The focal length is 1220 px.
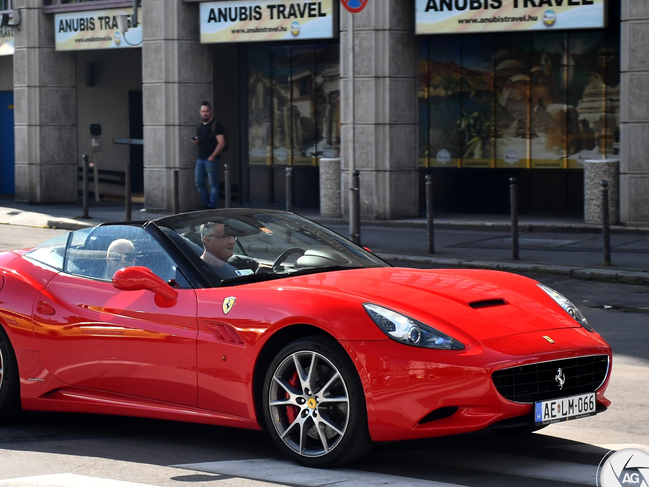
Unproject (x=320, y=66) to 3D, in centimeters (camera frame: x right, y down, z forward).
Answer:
(-8, -348, 2412)

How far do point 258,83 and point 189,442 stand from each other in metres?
19.1

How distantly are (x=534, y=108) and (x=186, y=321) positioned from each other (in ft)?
52.4

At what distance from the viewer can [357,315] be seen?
19.5 ft

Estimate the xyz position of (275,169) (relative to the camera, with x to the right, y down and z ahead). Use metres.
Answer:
(-1.03, -1.53, 25.38)

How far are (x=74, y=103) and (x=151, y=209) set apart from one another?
4863mm

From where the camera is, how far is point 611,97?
20872 millimetres

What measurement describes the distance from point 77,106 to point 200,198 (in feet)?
22.9

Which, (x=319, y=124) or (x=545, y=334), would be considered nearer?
(x=545, y=334)

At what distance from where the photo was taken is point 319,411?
6.01 meters

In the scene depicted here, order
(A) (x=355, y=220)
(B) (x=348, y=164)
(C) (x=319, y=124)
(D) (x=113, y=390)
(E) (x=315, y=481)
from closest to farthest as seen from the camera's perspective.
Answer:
1. (E) (x=315, y=481)
2. (D) (x=113, y=390)
3. (A) (x=355, y=220)
4. (B) (x=348, y=164)
5. (C) (x=319, y=124)

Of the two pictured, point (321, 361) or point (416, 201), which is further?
point (416, 201)

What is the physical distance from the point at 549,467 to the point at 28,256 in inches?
137

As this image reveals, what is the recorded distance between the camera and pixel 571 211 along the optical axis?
2140 cm

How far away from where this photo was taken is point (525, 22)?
1920cm

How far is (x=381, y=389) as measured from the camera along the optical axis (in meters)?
5.80

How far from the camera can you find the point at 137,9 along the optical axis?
23.9 meters

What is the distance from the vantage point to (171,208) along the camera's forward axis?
23393 mm

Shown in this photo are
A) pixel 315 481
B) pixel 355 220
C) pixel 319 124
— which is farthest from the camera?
pixel 319 124

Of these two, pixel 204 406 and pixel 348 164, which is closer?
pixel 204 406

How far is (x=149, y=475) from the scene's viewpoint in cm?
609

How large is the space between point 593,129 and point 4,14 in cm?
1353

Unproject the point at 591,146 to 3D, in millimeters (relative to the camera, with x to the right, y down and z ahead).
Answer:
(4590, -1664, 21122)
